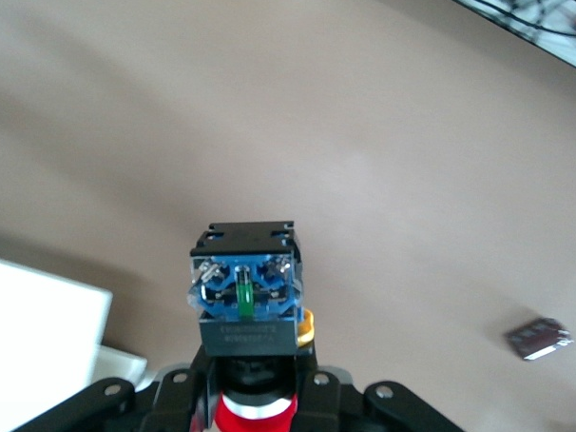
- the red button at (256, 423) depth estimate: 12.7 centimeters
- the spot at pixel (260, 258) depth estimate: 11.0 centimeters
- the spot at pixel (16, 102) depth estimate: 44.9 centimeters
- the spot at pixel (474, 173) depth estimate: 42.1 centimeters
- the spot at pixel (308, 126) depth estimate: 43.0 centimeters
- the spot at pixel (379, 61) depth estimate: 42.4 centimeters
